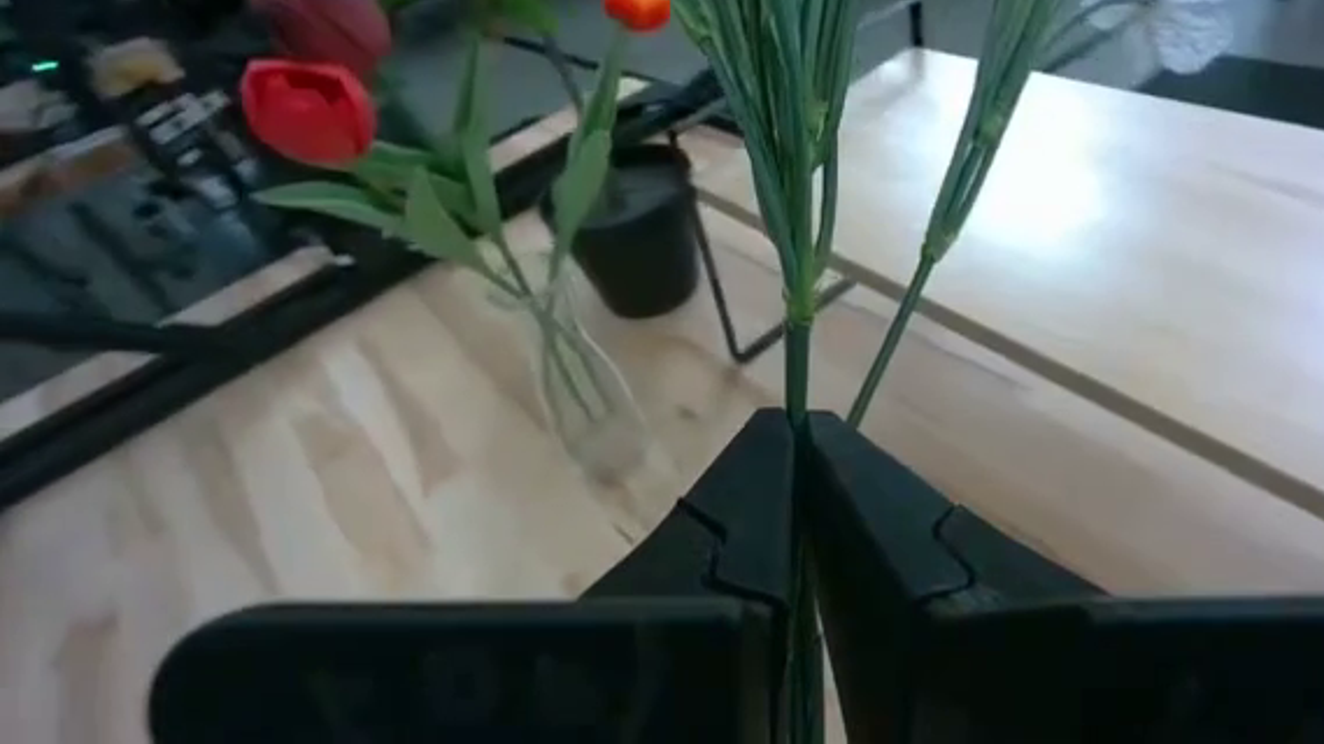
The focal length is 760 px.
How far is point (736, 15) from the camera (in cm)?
10.3
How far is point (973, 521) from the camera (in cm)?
7.2
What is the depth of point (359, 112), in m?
0.25
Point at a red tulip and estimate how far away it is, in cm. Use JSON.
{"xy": [308, 103], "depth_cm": 24.2}
